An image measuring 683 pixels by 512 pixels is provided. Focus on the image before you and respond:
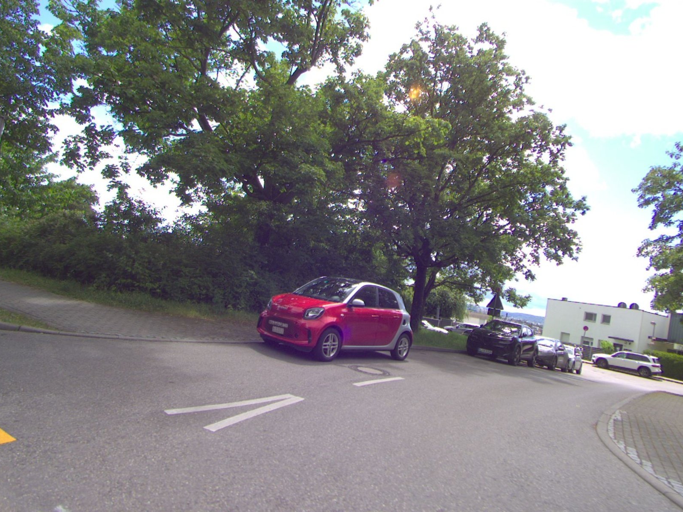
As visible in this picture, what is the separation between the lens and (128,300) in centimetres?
964

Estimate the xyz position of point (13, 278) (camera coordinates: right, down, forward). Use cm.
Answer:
(-818, 55, 1071)

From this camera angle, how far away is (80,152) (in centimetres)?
1204

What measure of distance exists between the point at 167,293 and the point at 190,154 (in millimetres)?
3450

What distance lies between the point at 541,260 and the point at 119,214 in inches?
753

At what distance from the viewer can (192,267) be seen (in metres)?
11.6

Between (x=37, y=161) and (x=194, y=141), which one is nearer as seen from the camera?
(x=194, y=141)

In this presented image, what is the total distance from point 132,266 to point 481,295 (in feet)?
87.9

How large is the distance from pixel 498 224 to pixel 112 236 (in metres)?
16.6

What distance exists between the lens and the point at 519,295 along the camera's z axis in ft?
91.9

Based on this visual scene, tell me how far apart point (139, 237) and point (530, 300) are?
2469cm

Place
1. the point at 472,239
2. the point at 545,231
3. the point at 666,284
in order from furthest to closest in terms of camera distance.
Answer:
the point at 666,284, the point at 545,231, the point at 472,239

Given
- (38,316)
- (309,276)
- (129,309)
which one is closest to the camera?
(38,316)

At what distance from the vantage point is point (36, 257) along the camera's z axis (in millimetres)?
12142

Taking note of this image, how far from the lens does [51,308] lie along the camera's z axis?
793 cm

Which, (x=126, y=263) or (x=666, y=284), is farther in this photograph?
(x=666, y=284)

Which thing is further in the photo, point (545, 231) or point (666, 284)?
point (666, 284)

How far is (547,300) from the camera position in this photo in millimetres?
50508

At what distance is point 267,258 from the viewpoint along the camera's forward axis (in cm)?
1343

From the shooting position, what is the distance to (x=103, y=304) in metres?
9.17

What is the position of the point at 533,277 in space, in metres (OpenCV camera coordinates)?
(9.73, 1.06, 21.08)

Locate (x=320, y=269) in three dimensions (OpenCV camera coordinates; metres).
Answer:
(-0.90, 0.58, 18.01)

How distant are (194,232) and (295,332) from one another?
848 cm
